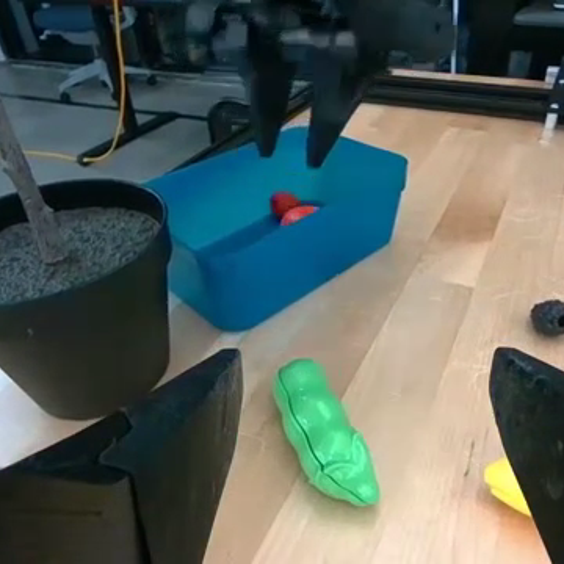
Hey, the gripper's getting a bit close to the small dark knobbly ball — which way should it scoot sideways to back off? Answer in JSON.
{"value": "left"}
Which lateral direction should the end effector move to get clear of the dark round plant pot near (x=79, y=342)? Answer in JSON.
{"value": "right"}
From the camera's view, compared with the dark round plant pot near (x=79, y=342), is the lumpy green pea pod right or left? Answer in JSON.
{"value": "right"}
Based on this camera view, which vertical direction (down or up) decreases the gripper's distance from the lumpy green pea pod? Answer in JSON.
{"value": "down"}
